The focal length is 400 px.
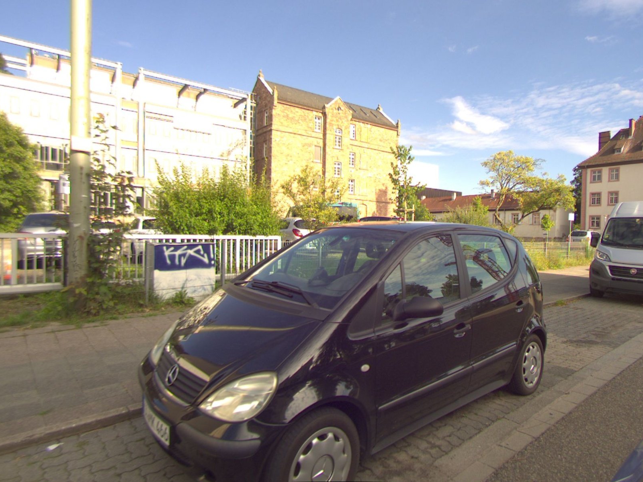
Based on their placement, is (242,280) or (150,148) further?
(150,148)

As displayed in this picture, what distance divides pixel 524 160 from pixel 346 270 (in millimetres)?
16891

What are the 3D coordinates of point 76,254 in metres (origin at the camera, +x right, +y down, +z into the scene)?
(-3.60, 0.19, 6.08)

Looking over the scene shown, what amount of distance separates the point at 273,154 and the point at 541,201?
37.6 m

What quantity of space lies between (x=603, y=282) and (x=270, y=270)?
914 cm

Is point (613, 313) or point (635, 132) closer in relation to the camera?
point (613, 313)

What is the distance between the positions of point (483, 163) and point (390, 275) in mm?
15739

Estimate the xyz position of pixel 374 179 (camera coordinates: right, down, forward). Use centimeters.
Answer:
(812, -902, 6039)

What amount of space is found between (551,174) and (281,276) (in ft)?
67.0

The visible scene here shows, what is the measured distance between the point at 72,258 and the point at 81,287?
46cm

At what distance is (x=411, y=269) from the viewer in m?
4.37

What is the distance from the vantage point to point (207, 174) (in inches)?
406

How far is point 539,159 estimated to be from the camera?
59.0 ft

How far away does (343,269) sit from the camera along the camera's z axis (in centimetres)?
327

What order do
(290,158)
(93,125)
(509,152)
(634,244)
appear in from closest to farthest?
1. (93,125)
2. (634,244)
3. (509,152)
4. (290,158)

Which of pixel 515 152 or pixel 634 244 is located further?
pixel 515 152

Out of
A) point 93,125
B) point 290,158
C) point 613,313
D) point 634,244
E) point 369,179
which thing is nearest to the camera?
point 93,125

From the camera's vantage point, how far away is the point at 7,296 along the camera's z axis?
732 cm

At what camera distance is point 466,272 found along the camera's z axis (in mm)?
3287

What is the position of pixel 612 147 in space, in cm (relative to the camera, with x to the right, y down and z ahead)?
(4294, -1328, 5659)

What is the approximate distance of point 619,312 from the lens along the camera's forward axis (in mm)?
7782

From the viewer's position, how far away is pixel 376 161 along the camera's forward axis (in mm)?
60534

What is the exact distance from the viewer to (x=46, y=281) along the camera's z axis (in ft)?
24.3
